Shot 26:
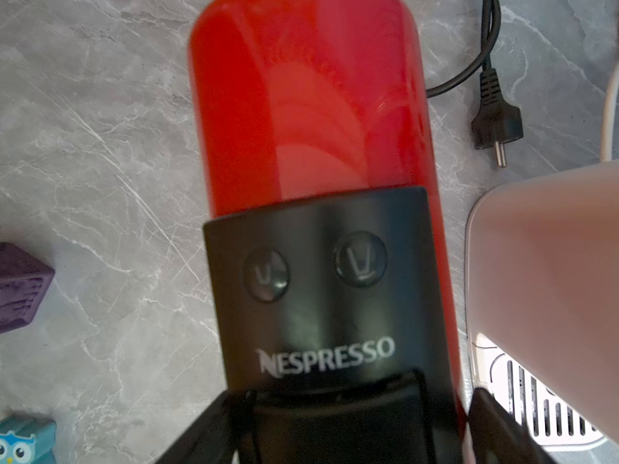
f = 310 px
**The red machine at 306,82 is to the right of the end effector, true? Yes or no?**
no

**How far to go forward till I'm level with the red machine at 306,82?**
0.023 metres

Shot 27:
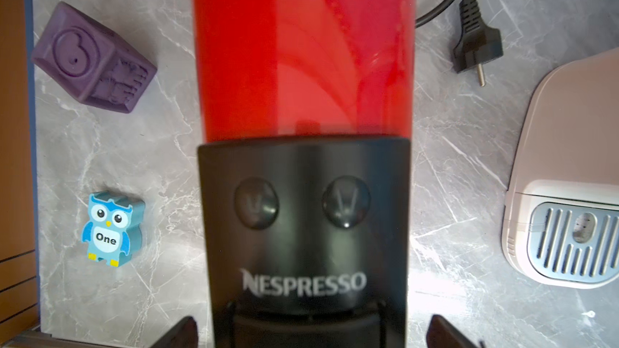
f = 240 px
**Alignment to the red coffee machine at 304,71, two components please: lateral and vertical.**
left: 0.003 metres; up: 0.085 metres

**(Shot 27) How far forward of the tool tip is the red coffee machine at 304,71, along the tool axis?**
0.012 metres

